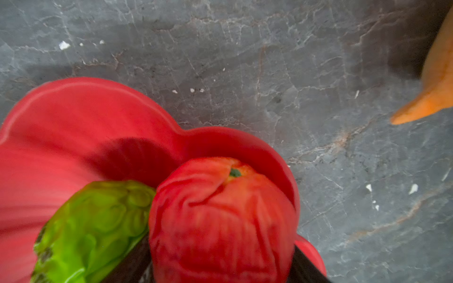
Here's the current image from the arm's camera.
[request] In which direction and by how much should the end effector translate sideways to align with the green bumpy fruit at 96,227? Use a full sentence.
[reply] The sideways correction needed to align the end effector with the green bumpy fruit at 96,227 is 0.062m to the left.
